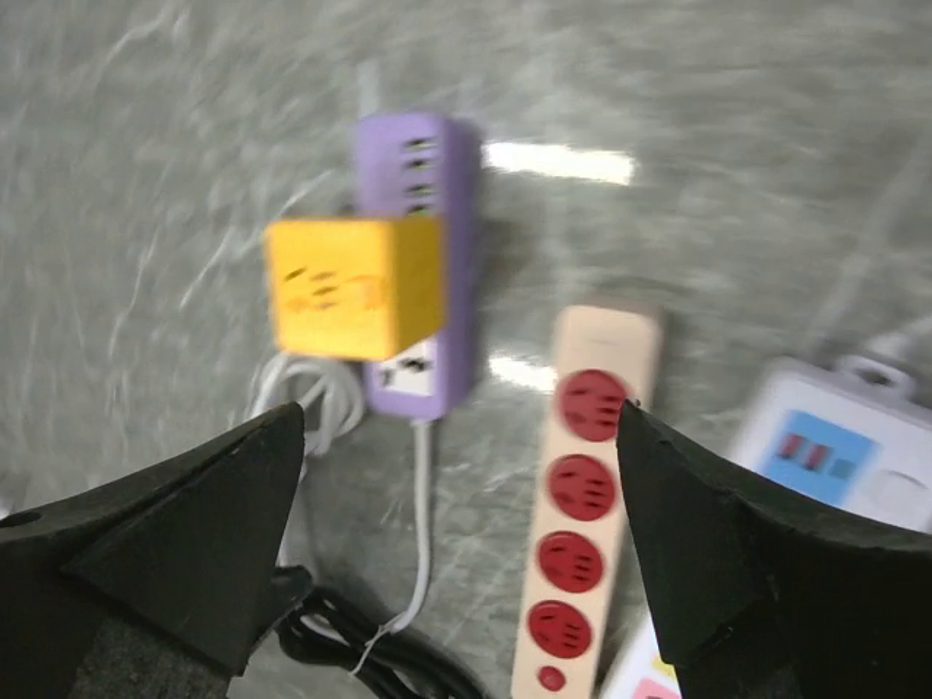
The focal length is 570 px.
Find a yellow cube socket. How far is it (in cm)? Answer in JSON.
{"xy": [357, 287], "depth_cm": 23.8}
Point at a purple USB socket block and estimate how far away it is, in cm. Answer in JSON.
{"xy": [418, 159], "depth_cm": 27.8}
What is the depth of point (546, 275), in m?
0.298
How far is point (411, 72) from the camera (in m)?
0.300
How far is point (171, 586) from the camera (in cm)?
8.7
